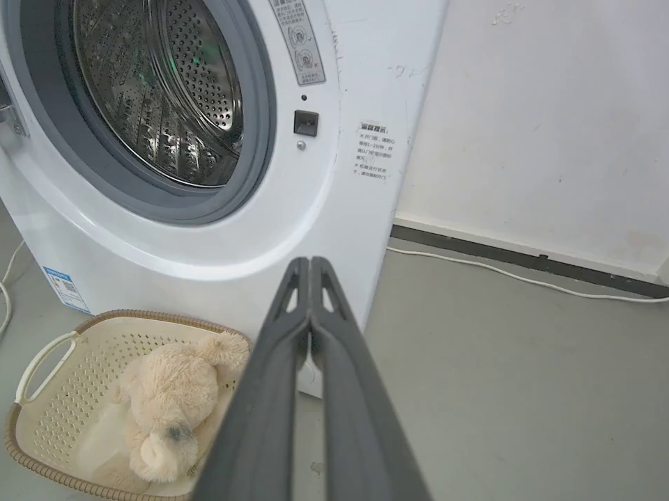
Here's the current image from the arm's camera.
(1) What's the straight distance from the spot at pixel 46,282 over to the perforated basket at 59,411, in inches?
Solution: approximately 16.4 inches
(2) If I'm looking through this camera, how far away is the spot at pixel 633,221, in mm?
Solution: approximately 792 millimetres
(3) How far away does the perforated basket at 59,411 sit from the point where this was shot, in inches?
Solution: approximately 17.6 inches
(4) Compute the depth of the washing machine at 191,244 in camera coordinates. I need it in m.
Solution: approximately 0.452 metres
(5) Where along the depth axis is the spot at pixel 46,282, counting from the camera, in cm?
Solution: approximately 71.9 centimetres
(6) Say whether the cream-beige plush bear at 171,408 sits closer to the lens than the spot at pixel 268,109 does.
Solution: no
